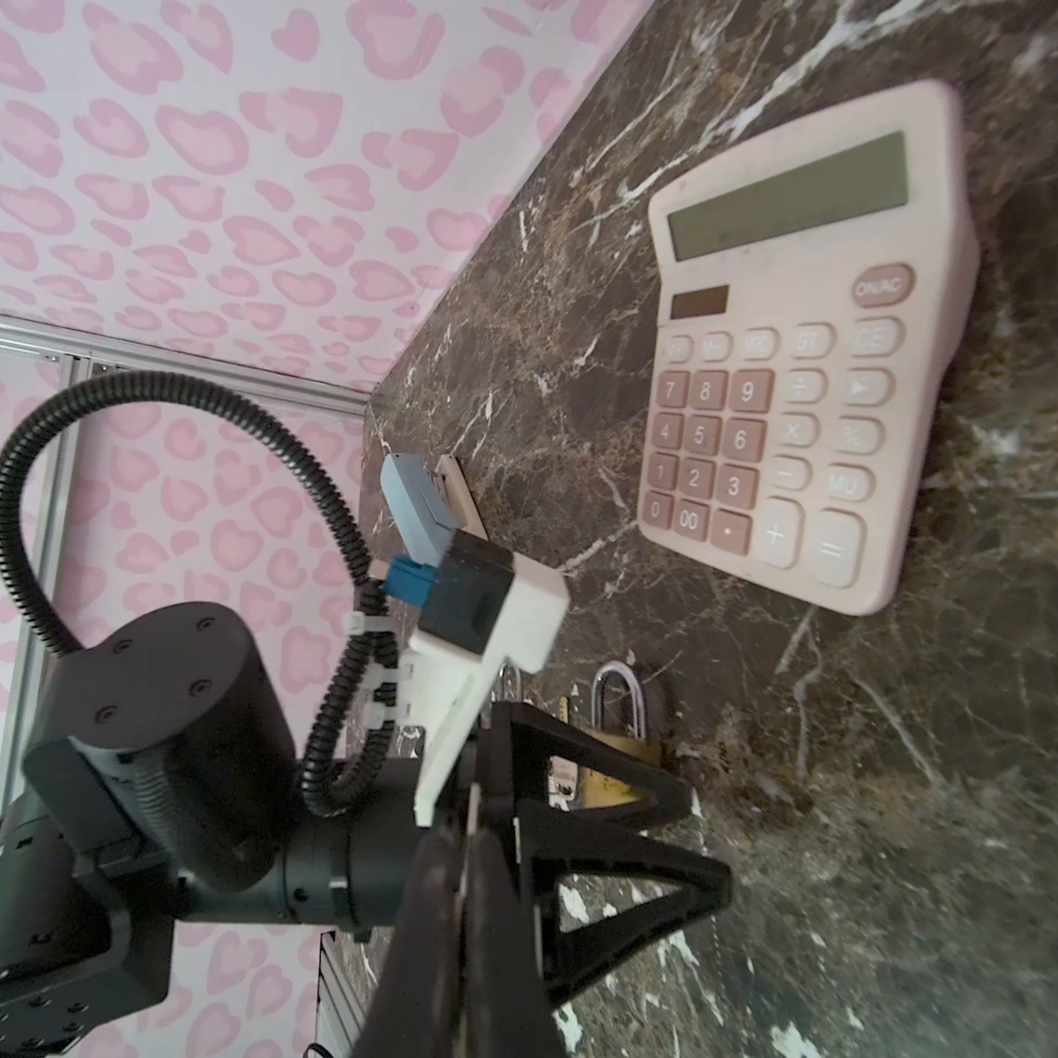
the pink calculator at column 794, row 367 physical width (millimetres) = 115
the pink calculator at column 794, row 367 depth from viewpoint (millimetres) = 207
